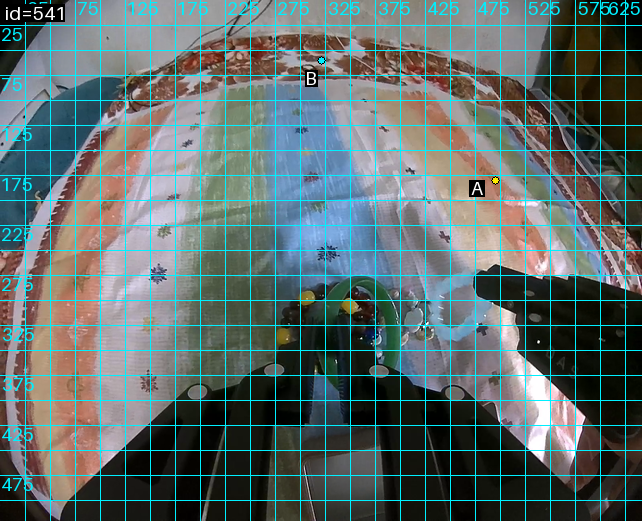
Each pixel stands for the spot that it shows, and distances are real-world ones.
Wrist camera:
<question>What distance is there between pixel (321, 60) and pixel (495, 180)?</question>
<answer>about 551 millimetres</answer>
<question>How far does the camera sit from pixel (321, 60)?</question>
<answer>about 513 millimetres</answer>
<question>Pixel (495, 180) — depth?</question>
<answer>about 352 millimetres</answer>
